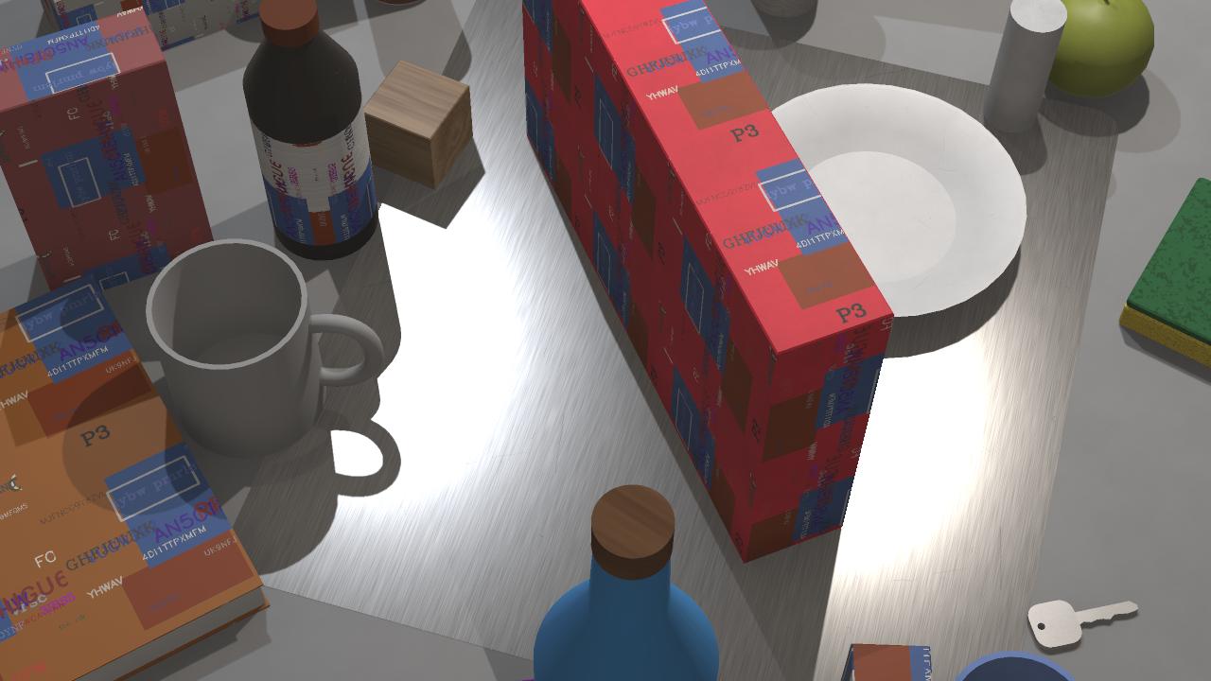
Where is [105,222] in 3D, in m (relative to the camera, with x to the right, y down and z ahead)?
(-0.279, -0.066, 1.048)

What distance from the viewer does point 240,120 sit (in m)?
1.17

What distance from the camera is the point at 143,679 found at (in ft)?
3.14

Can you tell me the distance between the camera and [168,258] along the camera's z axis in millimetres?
1095

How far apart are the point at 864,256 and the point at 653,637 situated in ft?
1.46

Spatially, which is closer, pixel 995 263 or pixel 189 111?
pixel 995 263

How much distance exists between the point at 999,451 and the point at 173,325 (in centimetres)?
45.9

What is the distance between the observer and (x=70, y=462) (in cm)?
99.9

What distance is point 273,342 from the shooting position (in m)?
1.07

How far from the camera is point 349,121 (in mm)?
1025

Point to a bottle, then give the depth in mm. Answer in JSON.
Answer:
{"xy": [310, 134], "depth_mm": 1014}

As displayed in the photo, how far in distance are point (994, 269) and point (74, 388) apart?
52.3cm

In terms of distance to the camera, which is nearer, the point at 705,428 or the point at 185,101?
the point at 705,428

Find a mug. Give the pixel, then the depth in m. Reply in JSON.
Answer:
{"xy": [240, 323], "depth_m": 1.063}

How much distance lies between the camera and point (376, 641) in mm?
971

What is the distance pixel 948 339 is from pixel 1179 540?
6.73 inches

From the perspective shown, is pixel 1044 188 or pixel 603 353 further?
pixel 1044 188

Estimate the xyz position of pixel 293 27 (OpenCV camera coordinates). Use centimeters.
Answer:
(-16.1, -16.2, 96.9)

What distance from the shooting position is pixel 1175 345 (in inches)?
42.24
